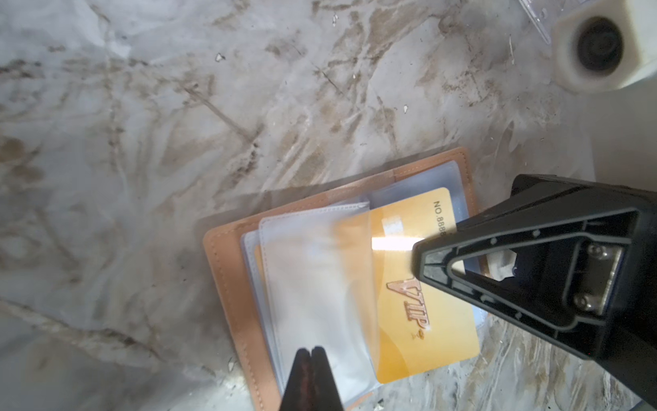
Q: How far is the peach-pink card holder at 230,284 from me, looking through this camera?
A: Maybe 4.4 inches.
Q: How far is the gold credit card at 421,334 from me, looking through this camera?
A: Maybe 5.1 inches.
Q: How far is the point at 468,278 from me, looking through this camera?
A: Maybe 4.9 inches.
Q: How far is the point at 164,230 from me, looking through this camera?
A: Maybe 4.0 inches.
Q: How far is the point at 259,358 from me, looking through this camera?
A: Maybe 4.6 inches.
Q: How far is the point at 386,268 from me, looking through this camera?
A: Maybe 5.0 inches.
